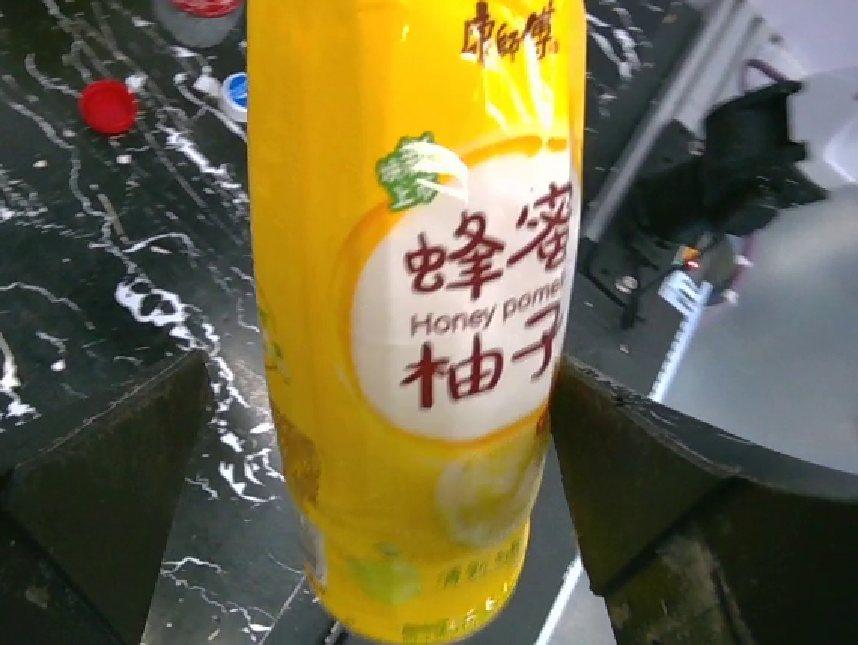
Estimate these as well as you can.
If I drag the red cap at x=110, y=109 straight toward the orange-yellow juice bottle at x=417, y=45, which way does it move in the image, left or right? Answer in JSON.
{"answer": "right"}
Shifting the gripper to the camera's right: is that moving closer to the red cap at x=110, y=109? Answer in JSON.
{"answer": "no"}
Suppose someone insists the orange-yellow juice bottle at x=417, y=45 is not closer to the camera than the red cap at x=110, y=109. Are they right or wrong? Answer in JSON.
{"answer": "wrong"}
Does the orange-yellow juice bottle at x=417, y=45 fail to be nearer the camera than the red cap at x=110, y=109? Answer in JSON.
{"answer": "no"}
